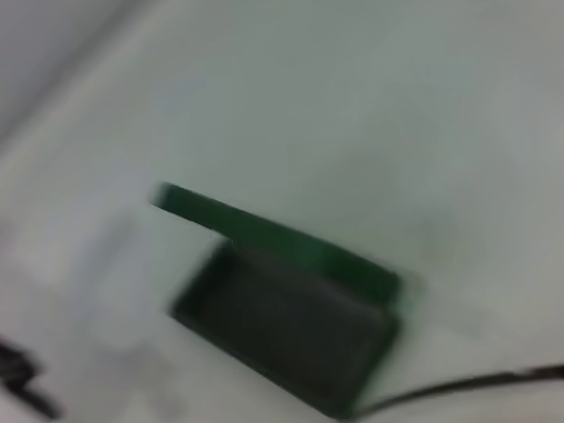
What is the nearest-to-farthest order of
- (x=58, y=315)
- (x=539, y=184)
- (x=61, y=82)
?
(x=539, y=184), (x=58, y=315), (x=61, y=82)

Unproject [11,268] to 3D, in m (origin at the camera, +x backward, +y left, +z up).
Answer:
(-0.631, 0.217, -0.046)

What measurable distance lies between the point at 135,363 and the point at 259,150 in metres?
0.17

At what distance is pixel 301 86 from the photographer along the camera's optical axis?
0.56 metres

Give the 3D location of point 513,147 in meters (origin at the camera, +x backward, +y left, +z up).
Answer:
(-0.430, -0.132, 0.036)

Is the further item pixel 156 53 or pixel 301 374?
pixel 156 53

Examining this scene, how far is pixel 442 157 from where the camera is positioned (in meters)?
0.45

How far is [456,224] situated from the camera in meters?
0.42

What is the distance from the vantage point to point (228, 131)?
0.58 metres

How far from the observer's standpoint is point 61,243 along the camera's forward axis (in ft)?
2.02

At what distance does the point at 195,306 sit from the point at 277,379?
0.301 feet

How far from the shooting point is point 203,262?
514mm

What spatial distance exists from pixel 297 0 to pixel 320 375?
34.4 centimetres

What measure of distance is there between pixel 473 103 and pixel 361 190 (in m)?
0.09

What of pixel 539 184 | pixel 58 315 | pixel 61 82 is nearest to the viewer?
pixel 539 184

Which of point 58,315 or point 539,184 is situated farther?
point 58,315

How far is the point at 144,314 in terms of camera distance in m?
0.52

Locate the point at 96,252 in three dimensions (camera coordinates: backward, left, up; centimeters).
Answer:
(-58.6, 14.0, -3.1)

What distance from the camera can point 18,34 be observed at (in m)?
0.75

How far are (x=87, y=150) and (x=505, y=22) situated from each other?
37.7 centimetres

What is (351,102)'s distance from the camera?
52.2cm

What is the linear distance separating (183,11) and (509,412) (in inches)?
20.33
